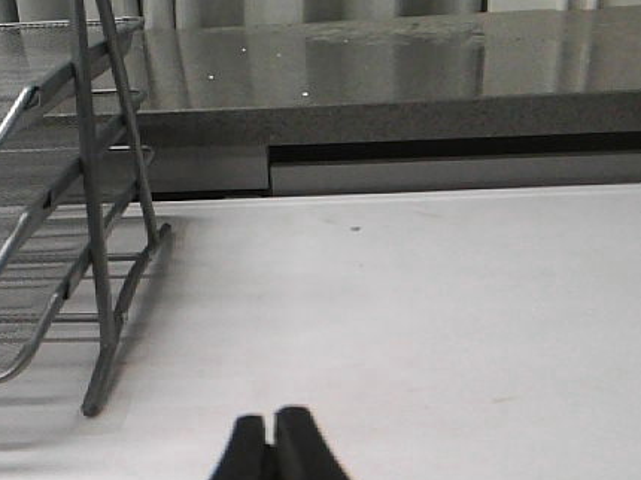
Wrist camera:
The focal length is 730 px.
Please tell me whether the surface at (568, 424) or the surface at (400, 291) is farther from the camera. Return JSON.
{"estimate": "surface at (400, 291)"}
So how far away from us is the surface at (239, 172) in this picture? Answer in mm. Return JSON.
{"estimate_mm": 744}
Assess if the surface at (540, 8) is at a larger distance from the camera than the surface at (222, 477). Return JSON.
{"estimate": true}
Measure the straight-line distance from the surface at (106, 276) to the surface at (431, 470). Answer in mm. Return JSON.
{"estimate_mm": 233}
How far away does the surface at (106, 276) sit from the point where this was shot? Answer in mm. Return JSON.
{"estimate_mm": 467}
